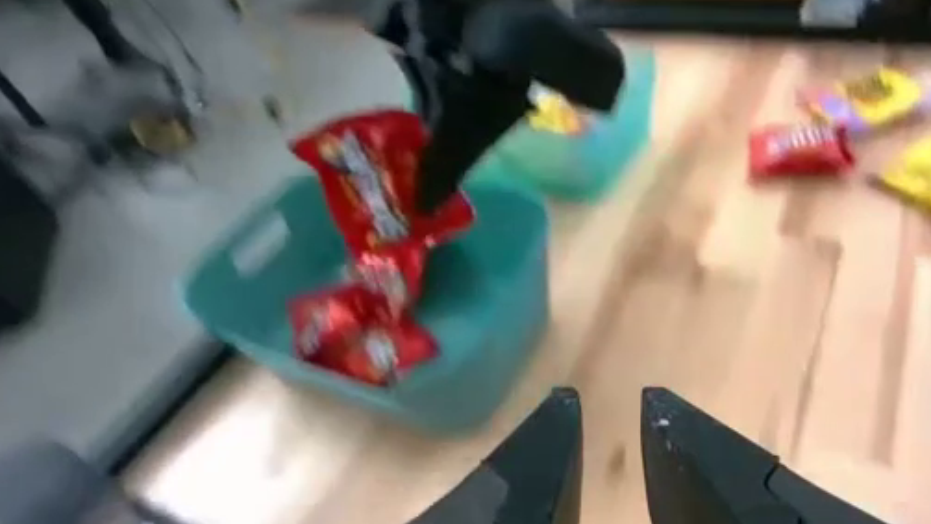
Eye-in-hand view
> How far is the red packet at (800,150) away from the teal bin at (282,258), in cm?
about 37.9 centimeters
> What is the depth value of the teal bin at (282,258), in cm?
about 41.0 centimeters
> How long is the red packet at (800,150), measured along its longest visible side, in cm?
about 6.9 centimeters
